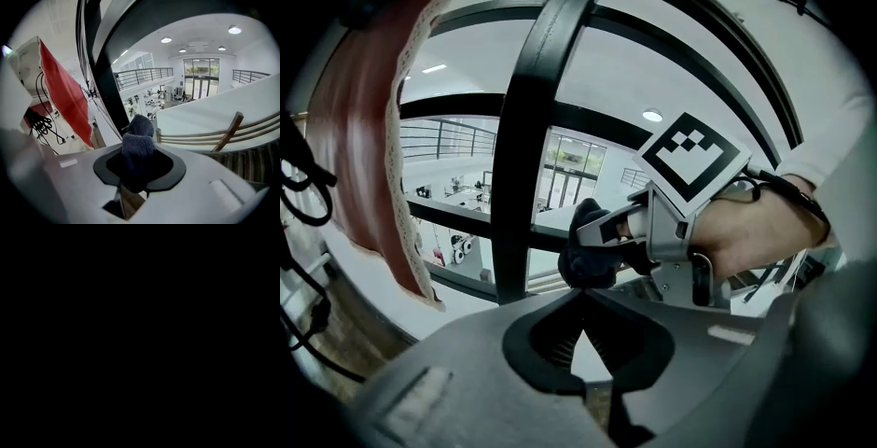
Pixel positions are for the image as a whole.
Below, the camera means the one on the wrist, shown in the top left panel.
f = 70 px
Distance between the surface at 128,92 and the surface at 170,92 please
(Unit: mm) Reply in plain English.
The estimated distance from the surface at 170,92 to the surface at 128,92 is 6169 mm.
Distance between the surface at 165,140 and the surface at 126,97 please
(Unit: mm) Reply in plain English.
The estimated distance from the surface at 126,97 to the surface at 165,140 is 2656 mm.
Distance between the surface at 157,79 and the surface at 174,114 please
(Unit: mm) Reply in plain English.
The estimated distance from the surface at 174,114 to the surface at 157,79 is 4136 mm.
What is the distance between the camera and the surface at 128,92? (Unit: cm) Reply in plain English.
The range from the camera to the surface at 128,92 is 308.0 cm.
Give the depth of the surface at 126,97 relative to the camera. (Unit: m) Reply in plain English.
The surface at 126,97 sits 3.104 m from the camera.
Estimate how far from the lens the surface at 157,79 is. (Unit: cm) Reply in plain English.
The surface at 157,79 is at a depth of 496.5 cm.
